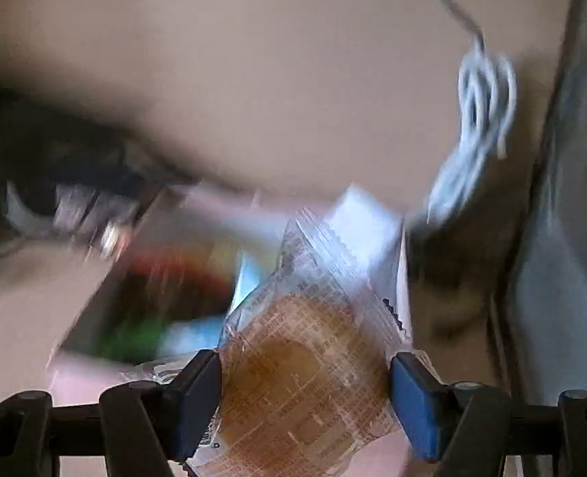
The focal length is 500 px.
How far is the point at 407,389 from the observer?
111 mm

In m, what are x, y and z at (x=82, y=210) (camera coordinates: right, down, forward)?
(-0.192, -0.026, 0.434)

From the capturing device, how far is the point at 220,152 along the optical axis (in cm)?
43.9

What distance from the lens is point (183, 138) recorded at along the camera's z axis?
0.439 m

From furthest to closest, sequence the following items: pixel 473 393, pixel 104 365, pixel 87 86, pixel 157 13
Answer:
1. pixel 87 86
2. pixel 157 13
3. pixel 104 365
4. pixel 473 393

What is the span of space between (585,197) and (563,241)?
34 millimetres

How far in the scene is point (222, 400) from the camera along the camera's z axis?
125 mm

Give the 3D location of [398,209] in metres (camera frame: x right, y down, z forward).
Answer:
(0.090, -0.025, 0.432)

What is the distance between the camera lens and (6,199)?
43.7 centimetres

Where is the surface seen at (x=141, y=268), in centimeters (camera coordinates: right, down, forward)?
(-10.1, 2.0, 32.8)

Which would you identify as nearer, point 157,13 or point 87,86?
point 157,13

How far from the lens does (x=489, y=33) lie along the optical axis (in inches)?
13.35

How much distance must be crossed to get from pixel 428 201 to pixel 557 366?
187 mm

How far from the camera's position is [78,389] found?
9.64 inches

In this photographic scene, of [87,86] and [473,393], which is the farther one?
[87,86]

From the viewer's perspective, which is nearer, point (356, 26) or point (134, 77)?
point (356, 26)

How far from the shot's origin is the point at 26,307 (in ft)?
1.226

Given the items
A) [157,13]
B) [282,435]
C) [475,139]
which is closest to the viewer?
[282,435]

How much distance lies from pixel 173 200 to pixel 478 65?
25.3cm

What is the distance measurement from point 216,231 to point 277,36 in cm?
16.0

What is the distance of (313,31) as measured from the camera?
0.369 metres

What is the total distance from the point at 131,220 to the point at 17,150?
5.73 inches

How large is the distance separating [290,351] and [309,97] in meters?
0.308
